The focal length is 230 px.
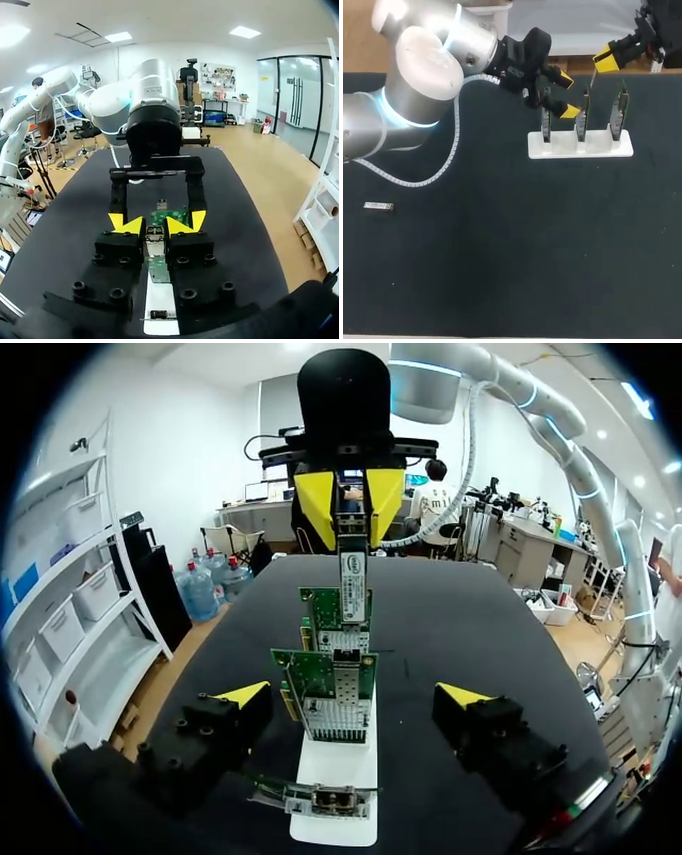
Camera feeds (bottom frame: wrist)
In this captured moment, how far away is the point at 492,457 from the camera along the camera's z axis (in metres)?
2.068

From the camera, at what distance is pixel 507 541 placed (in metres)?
1.594

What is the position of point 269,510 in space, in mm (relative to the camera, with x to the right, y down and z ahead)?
(-1144, -1317, 2811)

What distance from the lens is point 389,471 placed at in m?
0.131

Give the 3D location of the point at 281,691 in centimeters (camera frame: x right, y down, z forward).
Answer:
(-5.2, 6.5, 15.2)

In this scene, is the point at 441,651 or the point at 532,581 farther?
the point at 532,581

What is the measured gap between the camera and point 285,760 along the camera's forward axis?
0.624 feet

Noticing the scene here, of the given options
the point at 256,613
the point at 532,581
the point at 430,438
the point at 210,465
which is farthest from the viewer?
the point at 430,438

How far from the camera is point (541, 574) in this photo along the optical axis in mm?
1490

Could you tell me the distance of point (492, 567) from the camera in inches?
23.80

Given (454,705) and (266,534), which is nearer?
(454,705)

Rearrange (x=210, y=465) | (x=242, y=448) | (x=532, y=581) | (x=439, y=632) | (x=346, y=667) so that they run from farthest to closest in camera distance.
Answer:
(x=242, y=448)
(x=210, y=465)
(x=532, y=581)
(x=439, y=632)
(x=346, y=667)

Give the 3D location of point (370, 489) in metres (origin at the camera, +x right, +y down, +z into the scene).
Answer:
(0.011, -0.068, 0.121)

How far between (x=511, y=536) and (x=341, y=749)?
2.065 meters

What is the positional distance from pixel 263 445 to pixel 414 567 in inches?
121.62

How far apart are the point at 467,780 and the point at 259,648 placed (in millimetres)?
345

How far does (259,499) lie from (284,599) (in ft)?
8.016

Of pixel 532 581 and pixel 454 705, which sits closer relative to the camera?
pixel 454 705

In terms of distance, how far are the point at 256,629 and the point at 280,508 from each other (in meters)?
2.901

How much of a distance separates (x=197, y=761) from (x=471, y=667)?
0.346 meters

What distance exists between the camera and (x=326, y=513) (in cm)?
11.4

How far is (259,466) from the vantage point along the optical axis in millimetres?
2540

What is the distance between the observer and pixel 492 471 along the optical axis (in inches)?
85.60
